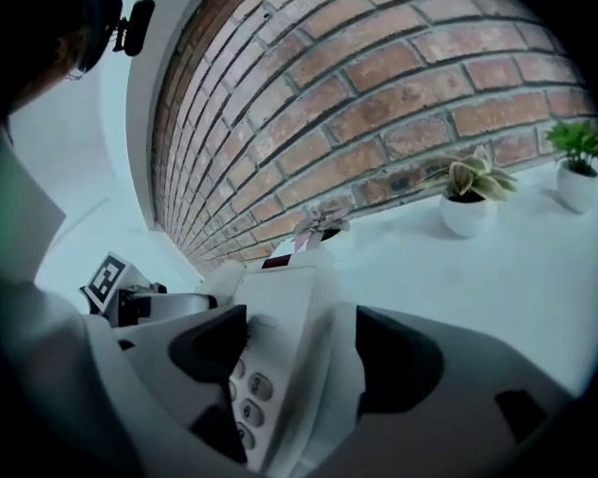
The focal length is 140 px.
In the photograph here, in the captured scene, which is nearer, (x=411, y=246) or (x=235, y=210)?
(x=411, y=246)

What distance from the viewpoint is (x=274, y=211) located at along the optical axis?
35.5 centimetres

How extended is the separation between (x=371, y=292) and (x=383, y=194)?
0.173 m

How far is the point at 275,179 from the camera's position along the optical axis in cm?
29.5

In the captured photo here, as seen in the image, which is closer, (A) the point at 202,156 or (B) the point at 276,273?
(B) the point at 276,273

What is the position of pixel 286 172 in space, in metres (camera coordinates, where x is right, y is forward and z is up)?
(-0.026, 0.274, 0.136)

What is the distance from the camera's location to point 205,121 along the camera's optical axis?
0.269 metres

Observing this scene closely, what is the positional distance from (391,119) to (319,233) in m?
0.196

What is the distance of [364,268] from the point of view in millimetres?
156

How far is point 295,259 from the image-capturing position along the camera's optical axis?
120 millimetres

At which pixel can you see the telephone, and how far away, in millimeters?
[281, 318], 88 millimeters

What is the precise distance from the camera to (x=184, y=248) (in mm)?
1139

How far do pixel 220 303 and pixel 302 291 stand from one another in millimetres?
79

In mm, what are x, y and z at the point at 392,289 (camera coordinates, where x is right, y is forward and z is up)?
(86, 115, -47)

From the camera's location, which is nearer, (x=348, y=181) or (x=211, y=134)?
(x=348, y=181)

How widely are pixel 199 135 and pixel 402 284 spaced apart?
53.8cm

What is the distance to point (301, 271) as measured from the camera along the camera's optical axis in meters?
0.106

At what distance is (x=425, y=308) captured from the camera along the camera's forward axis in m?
0.083
